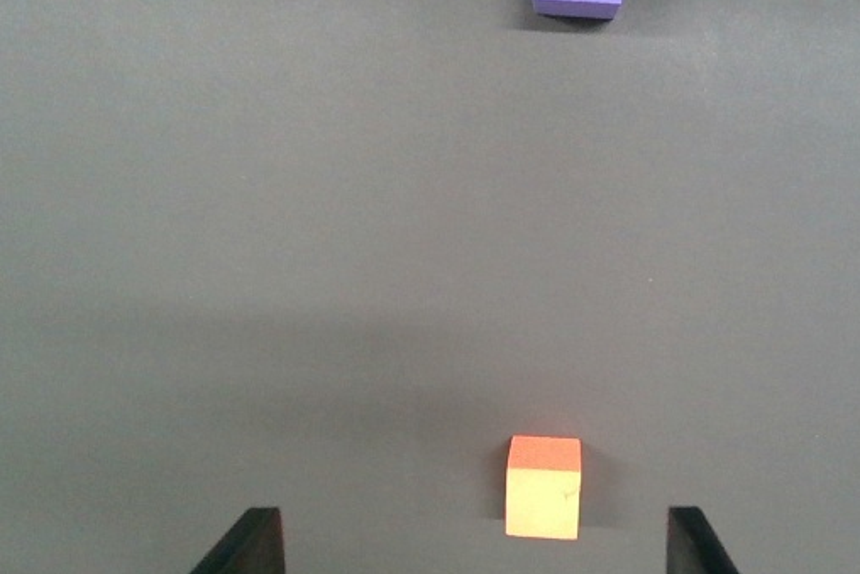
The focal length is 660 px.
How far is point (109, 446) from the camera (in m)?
0.627
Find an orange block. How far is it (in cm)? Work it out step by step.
Location: (544, 464)
Endpoints: (540, 536), (545, 437)
Size in pixels = √((545 - 540)² + (536 - 437)²) = 99 px
Physical size ≈ 8.4 cm
Distance from the camera = focal length × physical size / size in pixels = 660 × 8.4 / 99 = 56.0 cm
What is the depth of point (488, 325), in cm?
56.8
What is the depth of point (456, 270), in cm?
55.9
